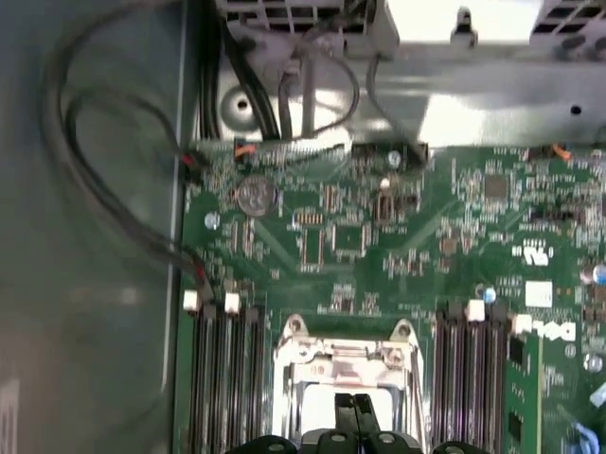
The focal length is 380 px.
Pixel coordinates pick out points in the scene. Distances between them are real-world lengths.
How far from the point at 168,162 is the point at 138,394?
0.110 m

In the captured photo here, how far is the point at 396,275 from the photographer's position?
192 millimetres

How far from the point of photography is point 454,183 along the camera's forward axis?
192 millimetres

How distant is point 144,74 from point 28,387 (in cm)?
12.5

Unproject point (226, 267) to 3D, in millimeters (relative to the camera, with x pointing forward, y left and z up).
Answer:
(198, 40, -19)

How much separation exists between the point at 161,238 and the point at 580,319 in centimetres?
20.0

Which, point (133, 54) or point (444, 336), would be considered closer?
point (133, 54)

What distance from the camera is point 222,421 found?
19.3 cm

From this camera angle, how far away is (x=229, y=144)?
0.202 m

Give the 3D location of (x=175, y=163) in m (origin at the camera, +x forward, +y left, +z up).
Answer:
(0.196, 0.066, 0.035)

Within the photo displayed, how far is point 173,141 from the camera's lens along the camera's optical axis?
0.169 metres

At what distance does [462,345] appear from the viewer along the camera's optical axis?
184mm

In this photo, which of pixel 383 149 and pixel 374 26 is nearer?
pixel 374 26

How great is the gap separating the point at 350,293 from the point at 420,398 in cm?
6.2

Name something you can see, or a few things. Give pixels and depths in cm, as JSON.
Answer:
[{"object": "green motherboard", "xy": [379, 246], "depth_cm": 19.3}, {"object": "small square cpu", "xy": [317, 416], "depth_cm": 18.4}, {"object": "cpu cover", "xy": [345, 364], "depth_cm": 18.5}]

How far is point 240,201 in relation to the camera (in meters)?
0.194

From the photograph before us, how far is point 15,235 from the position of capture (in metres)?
0.097

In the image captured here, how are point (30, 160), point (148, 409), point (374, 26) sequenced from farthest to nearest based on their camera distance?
point (148, 409) → point (374, 26) → point (30, 160)
